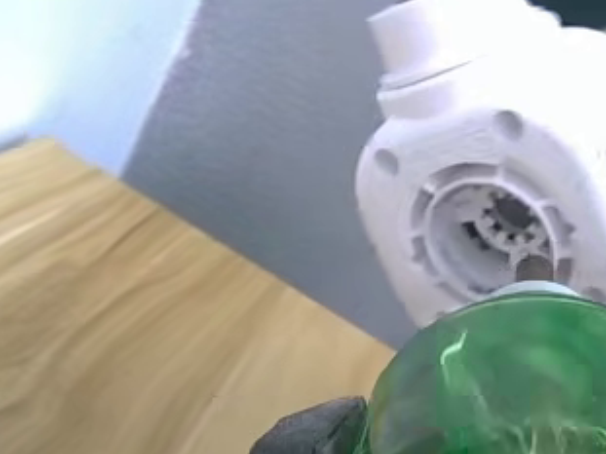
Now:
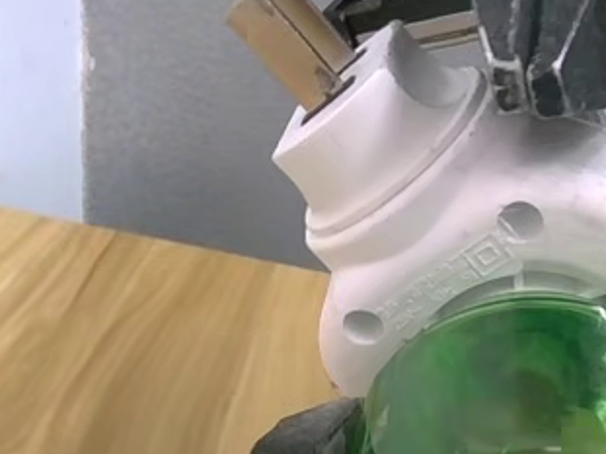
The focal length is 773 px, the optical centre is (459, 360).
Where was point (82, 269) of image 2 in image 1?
[121, 229]
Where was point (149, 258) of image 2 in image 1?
[181, 240]
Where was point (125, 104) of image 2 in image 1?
[199, 97]
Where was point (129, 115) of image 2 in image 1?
[198, 108]
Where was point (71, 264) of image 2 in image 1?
[112, 220]
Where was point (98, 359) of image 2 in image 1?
[112, 312]
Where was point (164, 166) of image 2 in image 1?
[210, 162]
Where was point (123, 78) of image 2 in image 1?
[207, 75]
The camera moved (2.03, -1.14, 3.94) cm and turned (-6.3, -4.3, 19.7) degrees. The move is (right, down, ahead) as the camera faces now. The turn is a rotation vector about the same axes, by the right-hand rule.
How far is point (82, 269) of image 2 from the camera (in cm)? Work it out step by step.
In image 1: (121, 229)
Lens distortion: small
Without the rotation = (121, 229) rotated by (6.3, 4.3, -19.7) degrees = (144, 258)
Disparity in x = 144 - 82 = 62 px
Pixels from centre = 144 - 459 = -315 px
Depth = (focal length · move right - pixels from centre · move ahead) / disparity = (773 · 2.03 - (-315) · 3.94) / 62 = (1569.19 - (-1241.1)) / 62 = 2810.29 / 62 = 45.3 cm
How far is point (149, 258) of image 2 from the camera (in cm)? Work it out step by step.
In image 1: (181, 240)
Lens distortion: small
Without the rotation = (181, 240) rotated by (6.3, 4.3, -19.7) degrees = (202, 248)
Disparity in x = 202 - 149 = 53 px
Pixels from centre = 202 - 459 = -257 px
Depth = (focal length · move right - pixels from centre · move ahead) / disparity = (773 · 2.03 - (-257) · 3.94) / 53 = (1569.19 - (-1012.58)) / 53 = 2581.77 / 53 = 48.7 cm
